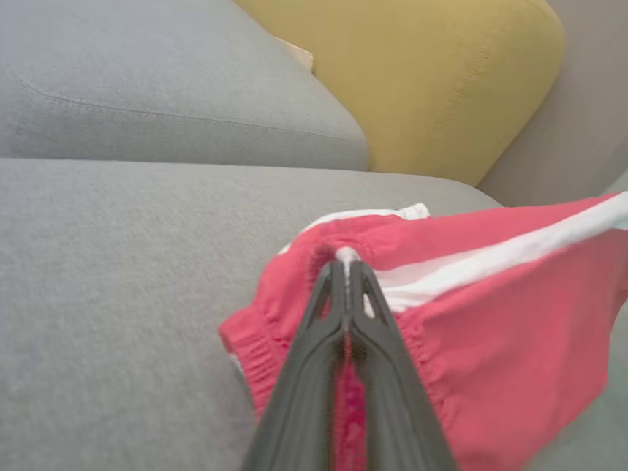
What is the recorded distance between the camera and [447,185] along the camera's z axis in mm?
580

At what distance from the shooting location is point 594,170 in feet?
2.271

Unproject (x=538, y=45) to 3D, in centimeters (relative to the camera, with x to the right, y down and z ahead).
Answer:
(40.2, -34.2, 60.1)

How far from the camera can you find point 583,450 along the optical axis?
22.9cm

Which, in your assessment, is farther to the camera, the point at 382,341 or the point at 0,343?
the point at 0,343

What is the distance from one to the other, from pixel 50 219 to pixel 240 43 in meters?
0.588

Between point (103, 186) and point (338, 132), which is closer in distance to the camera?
point (103, 186)

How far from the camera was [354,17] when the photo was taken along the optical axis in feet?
2.544

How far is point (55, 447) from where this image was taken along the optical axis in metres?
0.130

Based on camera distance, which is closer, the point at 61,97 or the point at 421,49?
the point at 61,97

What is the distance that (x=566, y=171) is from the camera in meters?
0.730

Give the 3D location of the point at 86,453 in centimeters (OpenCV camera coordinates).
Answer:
(-8.3, 8.0, 13.2)

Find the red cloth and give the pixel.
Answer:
(520,343)

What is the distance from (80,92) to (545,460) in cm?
53.6

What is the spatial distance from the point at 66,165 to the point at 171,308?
0.150m

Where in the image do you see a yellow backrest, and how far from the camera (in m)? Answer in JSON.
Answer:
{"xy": [403, 58], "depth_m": 0.675}

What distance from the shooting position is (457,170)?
0.762 m

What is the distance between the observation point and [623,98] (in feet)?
2.103

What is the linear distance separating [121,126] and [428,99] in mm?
499
